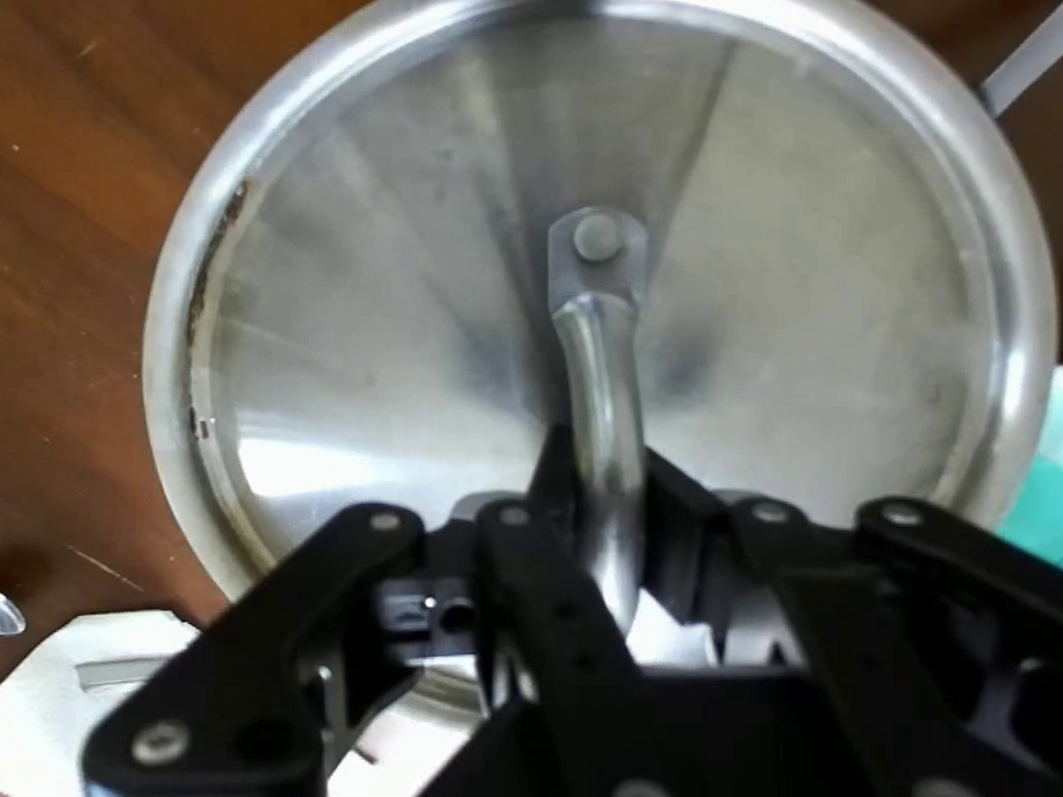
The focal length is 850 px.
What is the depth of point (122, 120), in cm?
28.7
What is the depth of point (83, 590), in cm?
37.1
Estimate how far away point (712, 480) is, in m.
0.180
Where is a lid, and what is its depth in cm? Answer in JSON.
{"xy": [694, 95], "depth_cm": 15.7}
